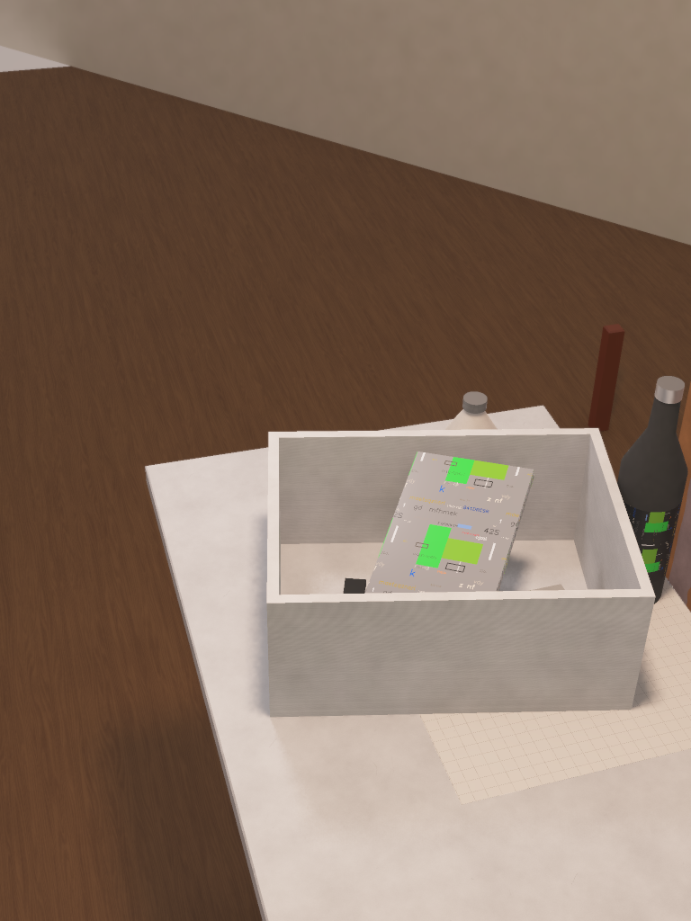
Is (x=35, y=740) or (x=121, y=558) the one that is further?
(x=121, y=558)

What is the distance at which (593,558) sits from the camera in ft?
5.147

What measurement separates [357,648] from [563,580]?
355 mm

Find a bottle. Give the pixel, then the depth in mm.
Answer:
[656, 481], 1467 mm

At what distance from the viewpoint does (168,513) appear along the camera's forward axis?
1712 mm

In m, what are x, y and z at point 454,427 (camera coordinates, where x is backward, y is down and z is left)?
(-1.638, -0.041, -0.137)

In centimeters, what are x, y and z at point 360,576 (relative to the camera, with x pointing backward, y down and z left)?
(-161.4, 14.3, -1.8)

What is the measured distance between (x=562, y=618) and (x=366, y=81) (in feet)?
12.273

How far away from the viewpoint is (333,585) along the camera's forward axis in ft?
5.246

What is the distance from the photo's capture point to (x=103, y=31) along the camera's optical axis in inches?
211.87

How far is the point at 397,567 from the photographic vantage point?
1.465 m

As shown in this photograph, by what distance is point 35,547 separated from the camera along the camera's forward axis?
3.070 metres

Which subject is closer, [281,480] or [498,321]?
[281,480]

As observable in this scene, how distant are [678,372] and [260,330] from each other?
1218 mm

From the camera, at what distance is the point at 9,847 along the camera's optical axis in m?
2.396

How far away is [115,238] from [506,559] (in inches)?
123.56

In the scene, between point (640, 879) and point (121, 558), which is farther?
point (121, 558)

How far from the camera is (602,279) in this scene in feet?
13.629
